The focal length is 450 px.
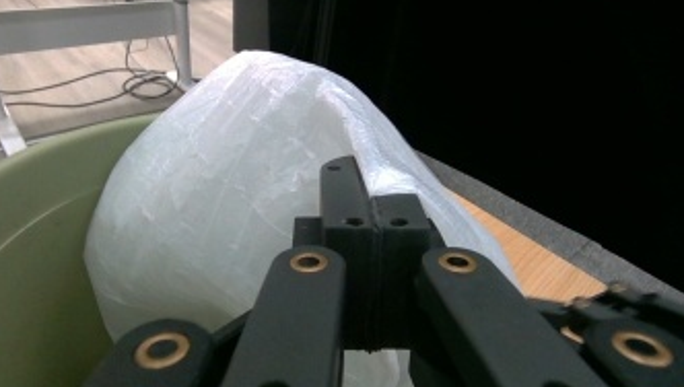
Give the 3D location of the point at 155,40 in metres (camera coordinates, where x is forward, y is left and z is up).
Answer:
(2.402, 1.004, 0.826)

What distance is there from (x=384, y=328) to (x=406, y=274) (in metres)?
0.012

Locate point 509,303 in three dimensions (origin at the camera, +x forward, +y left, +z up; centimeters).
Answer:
(6.6, -2.5, -1.6)

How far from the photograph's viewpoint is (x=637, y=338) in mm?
60

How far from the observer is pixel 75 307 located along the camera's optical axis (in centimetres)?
22.5

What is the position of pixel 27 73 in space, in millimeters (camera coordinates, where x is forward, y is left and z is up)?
(1949, 1390, 533)

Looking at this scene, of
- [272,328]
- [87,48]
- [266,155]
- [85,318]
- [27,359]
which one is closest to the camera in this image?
[272,328]

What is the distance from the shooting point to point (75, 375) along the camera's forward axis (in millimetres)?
227

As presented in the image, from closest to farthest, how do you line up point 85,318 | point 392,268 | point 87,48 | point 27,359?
point 392,268 → point 27,359 → point 85,318 → point 87,48

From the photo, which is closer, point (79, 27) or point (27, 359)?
point (27, 359)

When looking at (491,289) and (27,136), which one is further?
(27,136)

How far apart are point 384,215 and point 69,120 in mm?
1960

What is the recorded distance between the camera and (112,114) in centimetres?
179.5

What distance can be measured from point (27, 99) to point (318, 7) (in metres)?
1.233

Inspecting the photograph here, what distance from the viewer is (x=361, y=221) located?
0.088 meters

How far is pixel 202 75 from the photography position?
86.73 inches

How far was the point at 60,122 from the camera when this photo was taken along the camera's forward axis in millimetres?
1691

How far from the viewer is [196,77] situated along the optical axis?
7.116ft

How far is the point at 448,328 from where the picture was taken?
0.066 m

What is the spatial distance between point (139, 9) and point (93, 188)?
5.919 feet

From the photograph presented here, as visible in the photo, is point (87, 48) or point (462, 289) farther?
point (87, 48)

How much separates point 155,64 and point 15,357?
2246 millimetres

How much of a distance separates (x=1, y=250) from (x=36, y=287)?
0.084ft
